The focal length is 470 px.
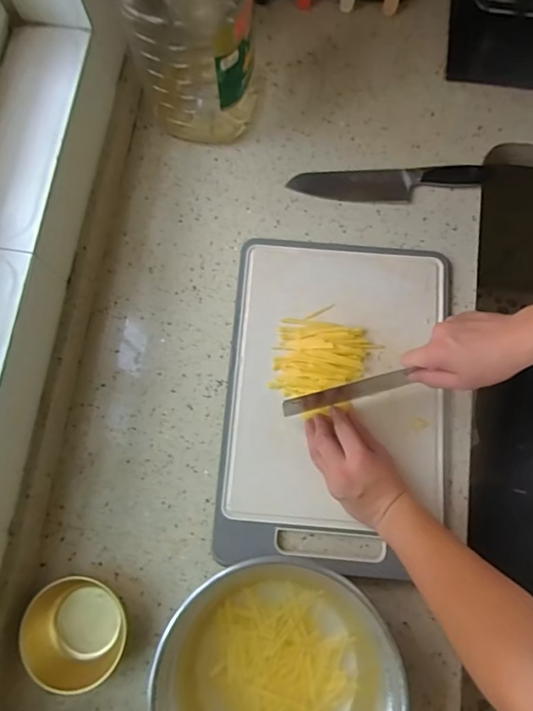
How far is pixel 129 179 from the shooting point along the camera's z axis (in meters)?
0.69

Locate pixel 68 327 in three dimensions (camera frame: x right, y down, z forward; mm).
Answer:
(-249, -35, 596)

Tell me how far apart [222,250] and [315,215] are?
144 millimetres

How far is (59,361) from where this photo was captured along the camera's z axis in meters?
0.58

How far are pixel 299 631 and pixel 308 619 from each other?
16 mm

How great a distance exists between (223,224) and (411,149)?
0.990 ft

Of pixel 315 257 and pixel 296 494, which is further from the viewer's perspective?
pixel 315 257

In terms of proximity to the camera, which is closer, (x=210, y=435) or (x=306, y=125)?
(x=210, y=435)

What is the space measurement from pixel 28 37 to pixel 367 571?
29.74 inches

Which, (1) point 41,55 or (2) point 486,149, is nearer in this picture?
(1) point 41,55

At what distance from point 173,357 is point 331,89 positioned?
477 millimetres

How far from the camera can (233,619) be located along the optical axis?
0.54 m

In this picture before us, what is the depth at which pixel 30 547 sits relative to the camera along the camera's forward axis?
563mm

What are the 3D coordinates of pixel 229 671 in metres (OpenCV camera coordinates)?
(-0.041, 0.348, 0.521)

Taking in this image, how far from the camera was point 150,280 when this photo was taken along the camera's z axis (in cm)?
65.7

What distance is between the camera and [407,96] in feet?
2.38

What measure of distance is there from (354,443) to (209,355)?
0.743 feet

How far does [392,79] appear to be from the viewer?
0.73 meters

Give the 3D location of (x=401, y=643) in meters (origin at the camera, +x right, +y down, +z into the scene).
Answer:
(0.159, 0.340, 0.558)

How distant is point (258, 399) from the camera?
615mm

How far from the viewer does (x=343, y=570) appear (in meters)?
0.56
